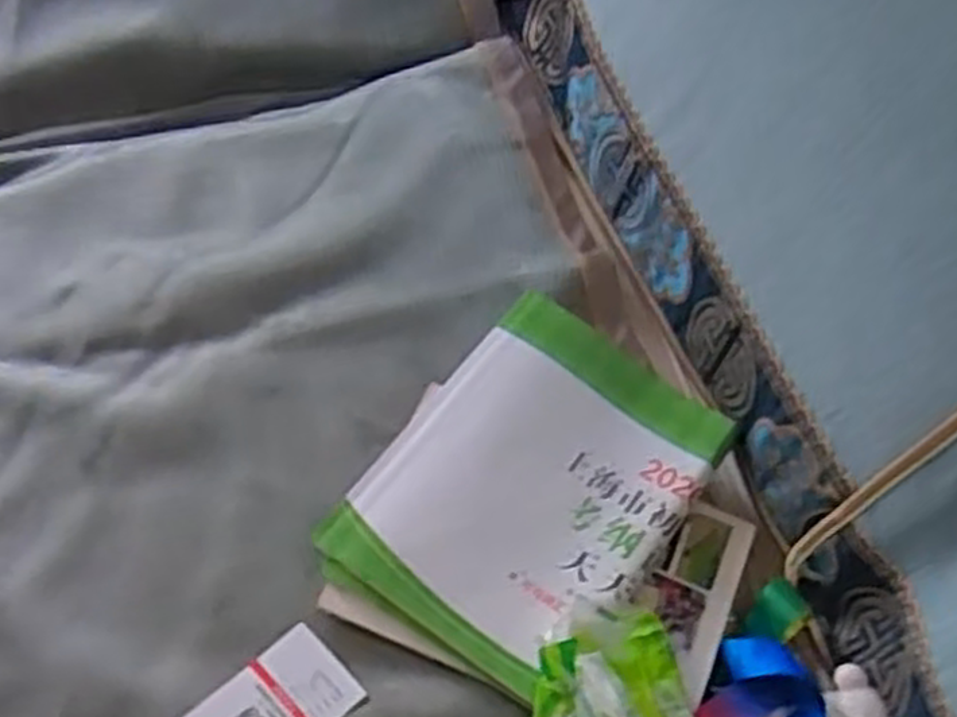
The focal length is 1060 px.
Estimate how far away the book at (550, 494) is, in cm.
75.6
